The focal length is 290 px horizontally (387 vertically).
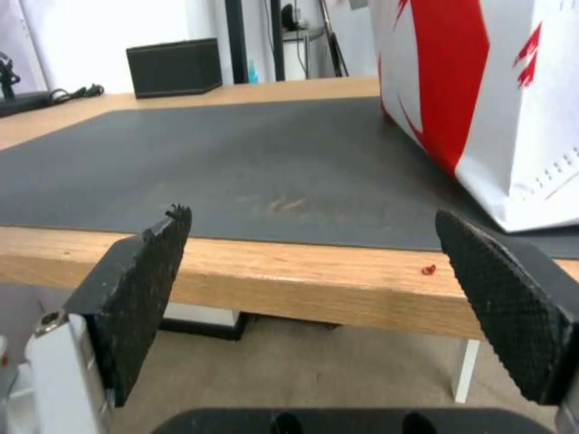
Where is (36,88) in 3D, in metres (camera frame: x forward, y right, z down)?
(0.961, -0.832, -0.308)

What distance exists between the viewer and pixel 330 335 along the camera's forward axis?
3.923ft

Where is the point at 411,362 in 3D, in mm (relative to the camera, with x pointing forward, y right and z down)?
(1070, 443, 408)

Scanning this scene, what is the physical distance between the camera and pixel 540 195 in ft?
0.603

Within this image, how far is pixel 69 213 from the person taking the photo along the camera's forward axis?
0.288m

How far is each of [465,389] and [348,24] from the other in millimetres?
2479

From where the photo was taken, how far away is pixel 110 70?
0.915 m

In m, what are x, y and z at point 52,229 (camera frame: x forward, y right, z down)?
(0.269, -0.218, 0.011)

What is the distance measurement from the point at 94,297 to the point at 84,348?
0.011 m

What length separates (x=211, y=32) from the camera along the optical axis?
95.6 centimetres

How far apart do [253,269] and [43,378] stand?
0.145m

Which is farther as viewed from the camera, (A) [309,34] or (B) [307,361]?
(A) [309,34]

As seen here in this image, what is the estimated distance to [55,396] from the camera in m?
0.060

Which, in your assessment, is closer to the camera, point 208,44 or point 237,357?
point 208,44

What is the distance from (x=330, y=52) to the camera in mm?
2762

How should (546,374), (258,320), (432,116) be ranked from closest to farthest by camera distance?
(546,374) < (432,116) < (258,320)

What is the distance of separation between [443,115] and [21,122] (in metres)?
0.871

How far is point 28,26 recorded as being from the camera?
0.909 m

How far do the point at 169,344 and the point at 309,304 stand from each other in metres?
1.231

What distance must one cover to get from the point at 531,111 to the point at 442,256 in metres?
0.082

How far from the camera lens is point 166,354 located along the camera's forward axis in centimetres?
121.0

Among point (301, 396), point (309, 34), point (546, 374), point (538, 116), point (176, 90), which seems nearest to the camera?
point (546, 374)

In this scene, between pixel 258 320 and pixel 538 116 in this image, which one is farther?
pixel 258 320
